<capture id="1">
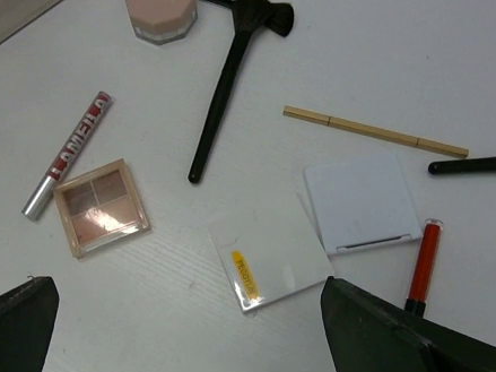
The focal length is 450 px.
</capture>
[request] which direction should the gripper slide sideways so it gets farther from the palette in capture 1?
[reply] right
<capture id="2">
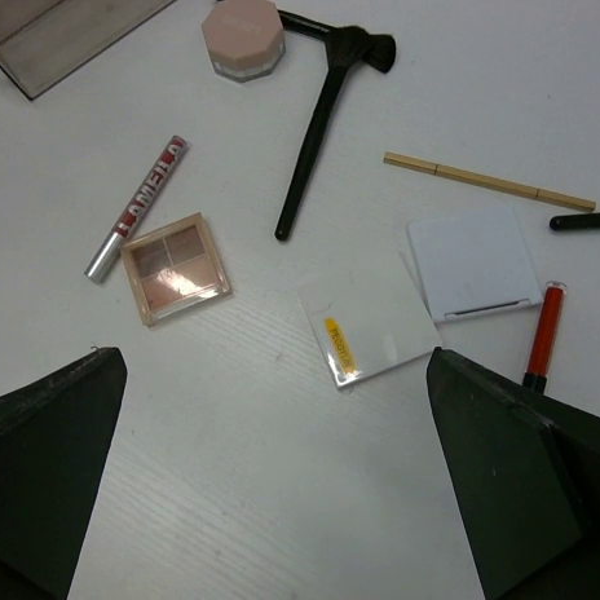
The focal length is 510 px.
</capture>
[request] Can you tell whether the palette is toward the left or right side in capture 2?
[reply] left
